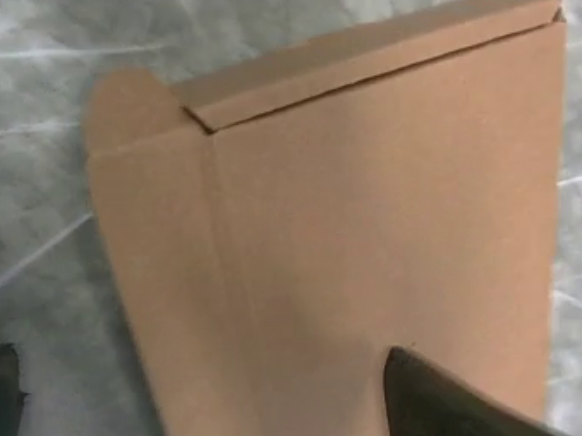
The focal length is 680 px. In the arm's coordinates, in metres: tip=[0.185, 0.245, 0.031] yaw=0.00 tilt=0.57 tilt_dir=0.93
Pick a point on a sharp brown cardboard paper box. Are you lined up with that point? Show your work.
Sharp brown cardboard paper box: pixel (327, 201)
Spot straight below the gripper: (199, 362)
Offset right in the image ≈ 0.025 m
Offset up in the image ≈ 0.036 m
Image right, in the arm's axes = (cos(yaw), sin(yaw)) = (cos(0.00), sin(0.00)) = (1.000, 0.000)
Image up, in the arm's axes = (-sin(yaw), cos(yaw)) = (0.000, 1.000)
Move = offset right × image right + offset up × image up = 0.025 × (1.000, 0.000) + 0.036 × (0.000, 1.000) = (0.025, 0.036) m
New position = tip + move = (0.185, 0.245) + (0.025, 0.036) = (0.210, 0.281) m
Distance to move = √(0.025² + 0.036²) = 0.044 m
Lined up (within 0.02 m)? 0.044 ≥ 0.02, so no
